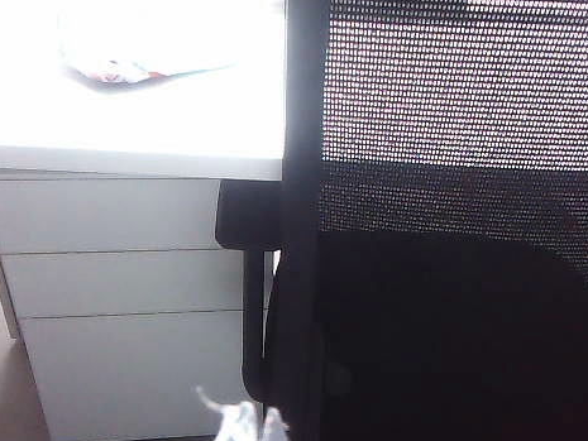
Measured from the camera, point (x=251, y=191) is 65.1 centimetres away.
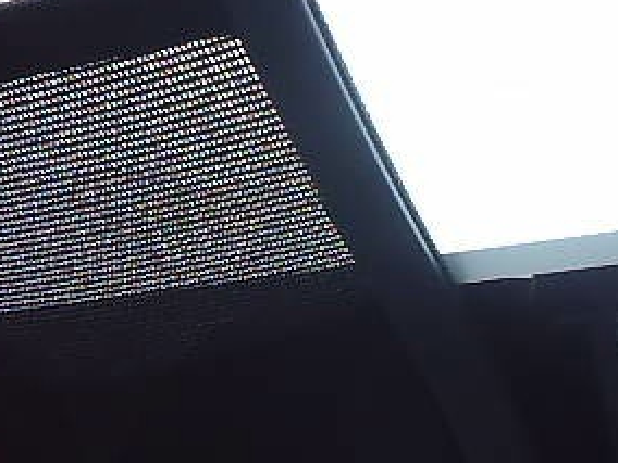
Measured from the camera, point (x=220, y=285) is 59.3 centimetres away.
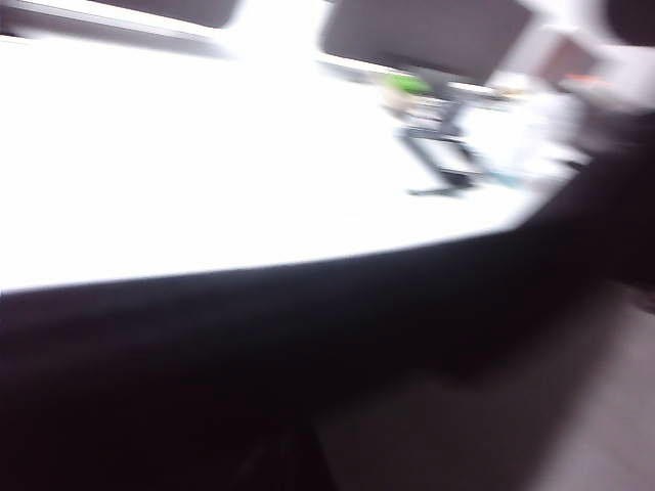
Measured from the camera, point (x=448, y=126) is 103.5 centimetres away.
